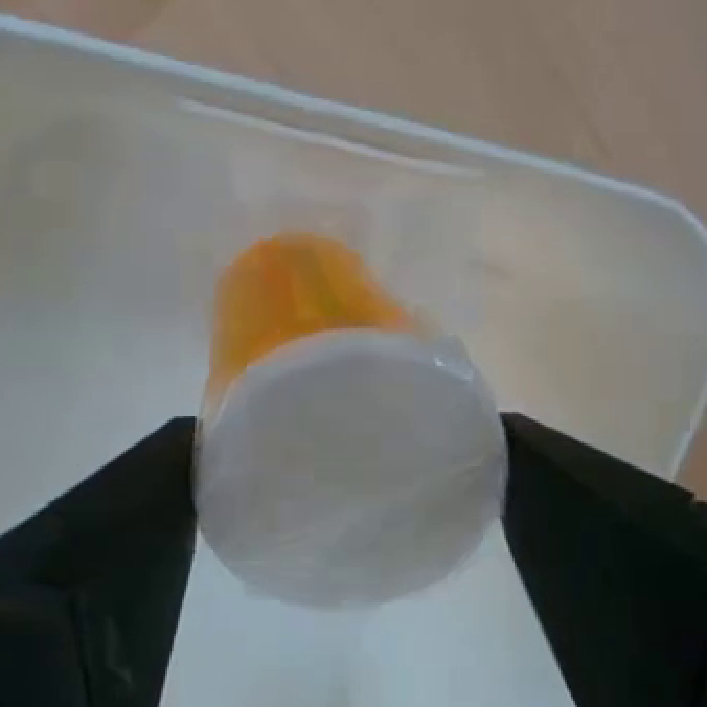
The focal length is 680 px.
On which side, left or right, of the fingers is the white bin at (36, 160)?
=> left
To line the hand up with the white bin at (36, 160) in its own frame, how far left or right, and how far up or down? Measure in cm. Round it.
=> left: 7; up: 4
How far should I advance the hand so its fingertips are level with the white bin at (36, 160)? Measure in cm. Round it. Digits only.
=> 7
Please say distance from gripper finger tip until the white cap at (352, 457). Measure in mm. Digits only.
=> 17
